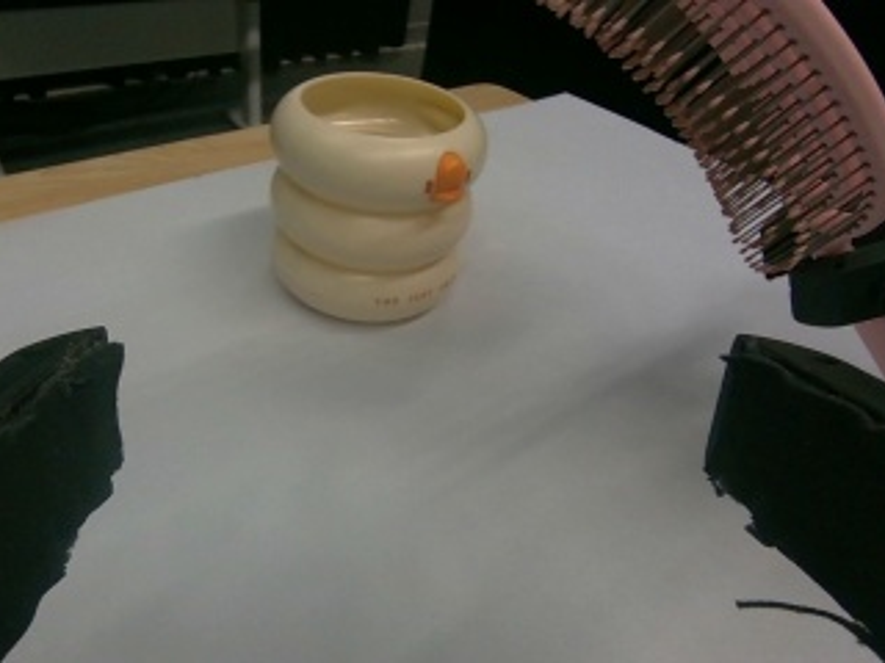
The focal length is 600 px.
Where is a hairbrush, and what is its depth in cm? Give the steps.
Position in the image: (750, 67)
Edge pixels: (708, 174), (859, 53)
Size in pixels = sqrt((859 - 708)^2 + (174 - 53)^2) = 193 px
True size ≈ 4.6 cm
Distance from the camera = focal length * true size / size in pixels = 600 * 4.6 / 193 = 14.3 cm
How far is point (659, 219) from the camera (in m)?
0.424
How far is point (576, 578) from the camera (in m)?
0.217
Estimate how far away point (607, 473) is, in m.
0.254
